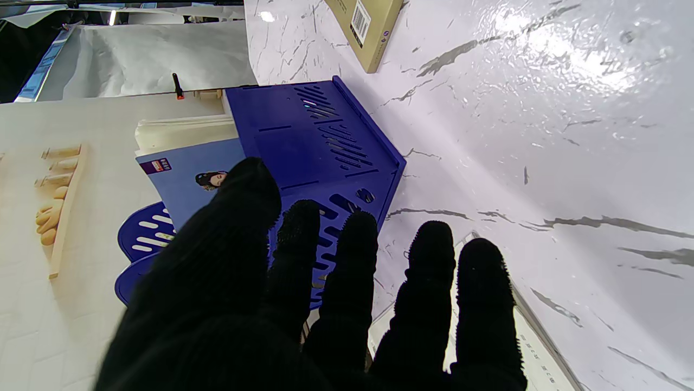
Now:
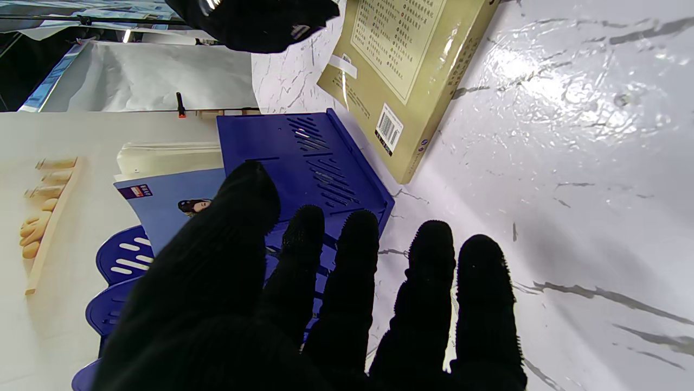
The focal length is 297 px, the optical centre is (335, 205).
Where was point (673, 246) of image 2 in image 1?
[673, 169]
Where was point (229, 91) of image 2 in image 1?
[224, 70]
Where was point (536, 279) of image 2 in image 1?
[546, 217]
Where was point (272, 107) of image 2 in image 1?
[273, 82]
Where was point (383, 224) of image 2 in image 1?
[395, 185]
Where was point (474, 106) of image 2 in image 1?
[485, 58]
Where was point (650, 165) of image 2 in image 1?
[653, 96]
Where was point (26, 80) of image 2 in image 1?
[16, 71]
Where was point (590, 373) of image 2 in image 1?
[596, 295]
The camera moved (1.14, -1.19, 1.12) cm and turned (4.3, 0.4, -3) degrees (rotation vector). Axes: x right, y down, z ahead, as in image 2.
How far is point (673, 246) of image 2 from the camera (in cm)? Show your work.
In image 1: (673, 169)
Lens distortion: too large to triangulate
Depth by eye: about 9.2 cm
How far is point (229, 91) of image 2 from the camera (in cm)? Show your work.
In image 1: (224, 70)
Lens distortion: small
Corrected for the turn = (224, 70) rotated by (-4.3, -0.4, 3) degrees = (232, 90)
Disparity in x = 232 - 229 = 3 px, too small to triangulate
Depth by eye: about 222.0 cm
